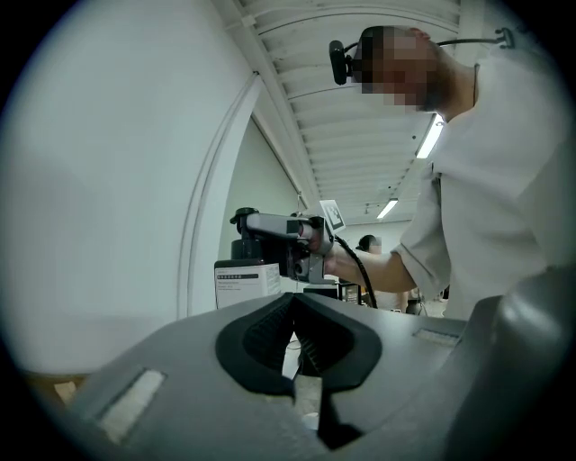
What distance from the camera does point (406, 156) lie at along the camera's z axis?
1694 millimetres

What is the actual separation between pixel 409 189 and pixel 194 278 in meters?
3.923

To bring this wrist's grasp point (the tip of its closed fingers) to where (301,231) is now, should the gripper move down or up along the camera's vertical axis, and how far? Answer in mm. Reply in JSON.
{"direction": "up", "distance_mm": 49}

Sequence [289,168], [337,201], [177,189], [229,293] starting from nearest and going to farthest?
[229,293], [177,189], [289,168], [337,201]

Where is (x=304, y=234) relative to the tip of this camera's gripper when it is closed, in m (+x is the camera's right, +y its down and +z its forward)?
(0.016, -0.045, 0.107)

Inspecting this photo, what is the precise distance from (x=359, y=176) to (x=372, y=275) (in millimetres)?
2683

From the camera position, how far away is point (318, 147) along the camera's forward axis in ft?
6.012

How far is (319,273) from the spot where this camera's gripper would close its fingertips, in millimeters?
128

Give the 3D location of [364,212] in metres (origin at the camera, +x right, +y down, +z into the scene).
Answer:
(2.241, -0.521, 3.793)

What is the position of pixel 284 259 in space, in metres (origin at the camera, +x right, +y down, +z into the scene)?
(-0.008, 0.052, 0.230)

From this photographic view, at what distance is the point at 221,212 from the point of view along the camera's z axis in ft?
1.585

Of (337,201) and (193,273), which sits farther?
(337,201)

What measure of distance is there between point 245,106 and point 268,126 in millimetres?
727

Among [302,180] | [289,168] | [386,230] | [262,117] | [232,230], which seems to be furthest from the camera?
[386,230]

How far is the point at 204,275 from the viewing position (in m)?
0.384

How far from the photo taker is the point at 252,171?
110.2 cm

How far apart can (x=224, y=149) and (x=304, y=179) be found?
1.911m

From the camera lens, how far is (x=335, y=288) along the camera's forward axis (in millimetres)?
1327

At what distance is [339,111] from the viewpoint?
125.4 cm

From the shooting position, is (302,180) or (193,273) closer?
(193,273)

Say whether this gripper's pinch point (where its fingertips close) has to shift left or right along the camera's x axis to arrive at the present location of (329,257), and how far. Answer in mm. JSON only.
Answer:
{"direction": "right", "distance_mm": 69}

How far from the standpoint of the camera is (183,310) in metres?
0.305

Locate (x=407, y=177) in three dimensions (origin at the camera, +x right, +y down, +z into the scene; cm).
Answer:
(231.4, -101.5, 209.6)

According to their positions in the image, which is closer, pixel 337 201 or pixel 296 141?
pixel 296 141

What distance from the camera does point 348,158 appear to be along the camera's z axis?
200.0 cm

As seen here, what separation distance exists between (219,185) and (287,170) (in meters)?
1.569

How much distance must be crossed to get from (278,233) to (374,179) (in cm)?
299.4
